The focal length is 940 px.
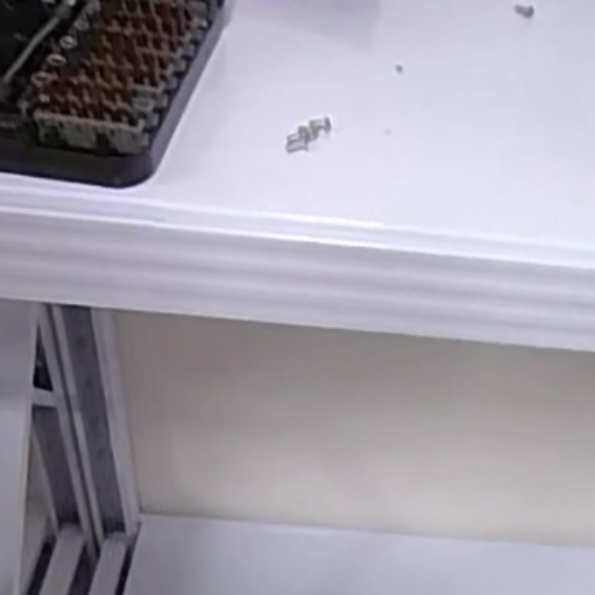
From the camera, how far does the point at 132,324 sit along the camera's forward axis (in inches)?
41.29

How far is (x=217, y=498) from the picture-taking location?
118.4 centimetres

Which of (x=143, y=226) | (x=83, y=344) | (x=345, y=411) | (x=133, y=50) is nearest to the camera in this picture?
(x=143, y=226)

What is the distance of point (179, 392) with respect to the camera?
43.31 inches

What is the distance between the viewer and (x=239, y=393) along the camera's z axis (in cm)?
109.1

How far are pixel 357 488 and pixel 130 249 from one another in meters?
0.803

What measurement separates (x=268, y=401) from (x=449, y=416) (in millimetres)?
210

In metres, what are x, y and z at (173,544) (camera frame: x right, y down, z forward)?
(-0.152, 0.308, 1.182)

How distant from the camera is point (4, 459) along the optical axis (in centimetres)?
78.8

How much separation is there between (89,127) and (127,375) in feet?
2.350

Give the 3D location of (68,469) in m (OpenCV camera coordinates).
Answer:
(-0.276, 0.211, 1.179)

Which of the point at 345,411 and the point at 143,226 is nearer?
the point at 143,226

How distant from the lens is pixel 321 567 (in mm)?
1139

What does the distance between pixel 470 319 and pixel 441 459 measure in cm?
74.3

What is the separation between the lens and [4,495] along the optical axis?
2.594ft

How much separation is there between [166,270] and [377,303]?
0.294 feet

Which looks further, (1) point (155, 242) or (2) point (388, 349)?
(2) point (388, 349)

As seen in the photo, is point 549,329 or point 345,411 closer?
point 549,329

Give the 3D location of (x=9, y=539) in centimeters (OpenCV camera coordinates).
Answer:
(-23.2, 19.7, 78.7)

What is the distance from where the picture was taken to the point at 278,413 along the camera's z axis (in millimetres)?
1099

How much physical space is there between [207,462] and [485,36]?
722mm

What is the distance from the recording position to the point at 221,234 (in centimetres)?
38.9

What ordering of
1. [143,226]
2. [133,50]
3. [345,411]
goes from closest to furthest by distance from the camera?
[143,226] < [133,50] < [345,411]
